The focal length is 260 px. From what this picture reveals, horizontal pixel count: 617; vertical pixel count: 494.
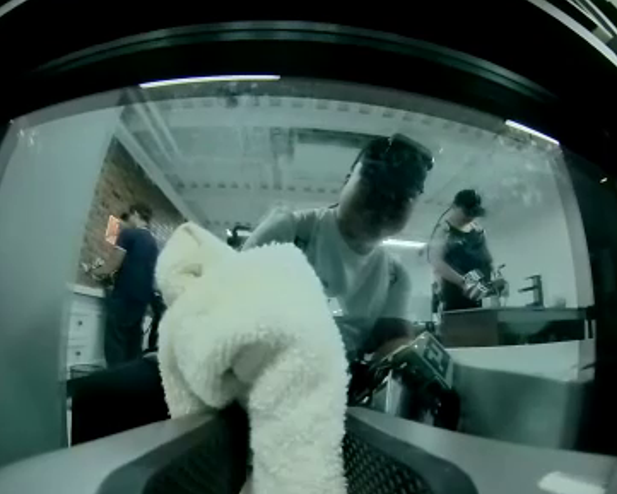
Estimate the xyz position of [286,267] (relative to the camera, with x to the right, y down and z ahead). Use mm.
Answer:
(-9, 8, 99)

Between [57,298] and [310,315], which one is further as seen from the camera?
[57,298]

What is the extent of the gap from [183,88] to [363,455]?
1.235 feet

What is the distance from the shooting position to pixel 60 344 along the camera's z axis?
1.298ft

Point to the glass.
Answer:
(67, 299)

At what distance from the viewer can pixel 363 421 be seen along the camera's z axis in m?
0.08

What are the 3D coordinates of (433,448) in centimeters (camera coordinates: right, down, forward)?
(3.7, 5.6, 5.7)

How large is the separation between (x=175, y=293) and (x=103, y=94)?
349mm

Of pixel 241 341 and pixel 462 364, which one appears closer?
pixel 241 341

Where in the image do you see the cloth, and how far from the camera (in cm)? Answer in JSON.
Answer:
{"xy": [262, 416], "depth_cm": 7.7}

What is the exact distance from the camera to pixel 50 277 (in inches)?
15.20

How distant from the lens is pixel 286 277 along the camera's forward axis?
97mm

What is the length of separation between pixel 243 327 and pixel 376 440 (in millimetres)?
59

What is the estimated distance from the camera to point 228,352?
3.21 inches

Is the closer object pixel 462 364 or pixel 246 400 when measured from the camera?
pixel 246 400

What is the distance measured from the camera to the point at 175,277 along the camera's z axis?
0.10 meters

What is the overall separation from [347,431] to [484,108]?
38.3cm

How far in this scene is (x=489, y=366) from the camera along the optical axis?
45.7cm

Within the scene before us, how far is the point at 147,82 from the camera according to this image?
258 millimetres
